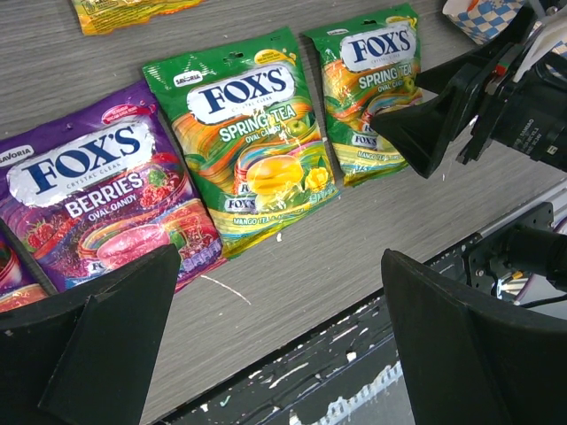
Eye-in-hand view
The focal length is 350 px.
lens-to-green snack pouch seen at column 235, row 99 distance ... 28 cm.
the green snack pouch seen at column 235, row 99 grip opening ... 12 cm.
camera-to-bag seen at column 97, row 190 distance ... 24 cm.
